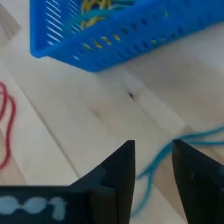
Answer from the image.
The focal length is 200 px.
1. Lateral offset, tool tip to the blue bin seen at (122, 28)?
Something like 0.019m left.
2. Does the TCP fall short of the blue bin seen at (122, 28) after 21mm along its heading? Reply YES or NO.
YES
